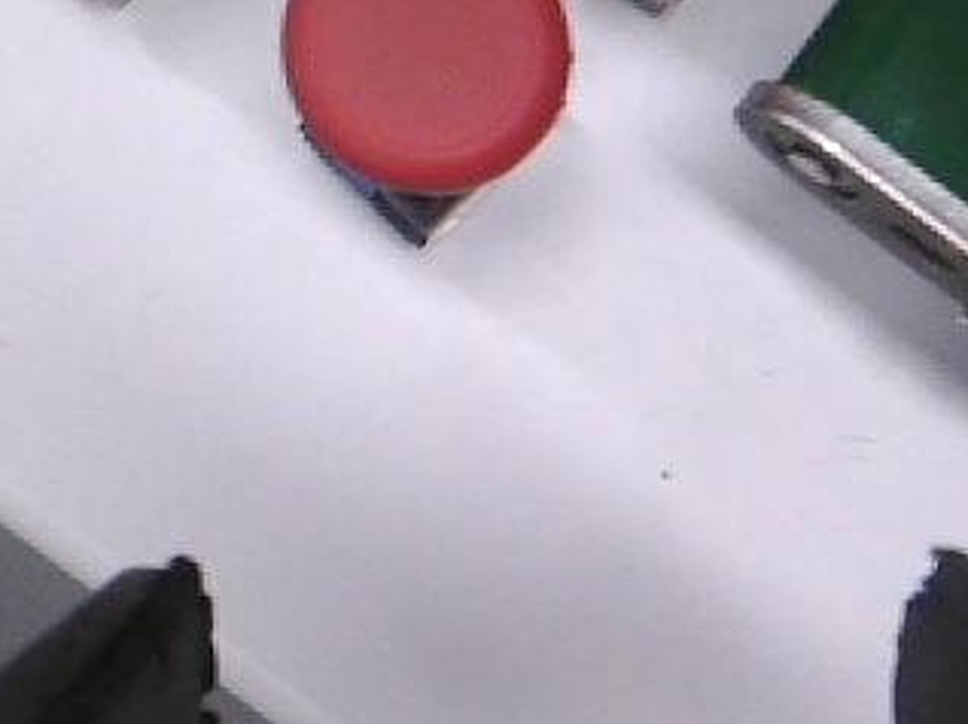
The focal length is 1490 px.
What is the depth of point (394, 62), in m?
0.20
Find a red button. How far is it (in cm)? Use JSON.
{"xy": [427, 53], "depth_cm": 19.7}
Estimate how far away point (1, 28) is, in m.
0.27
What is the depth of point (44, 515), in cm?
26.4
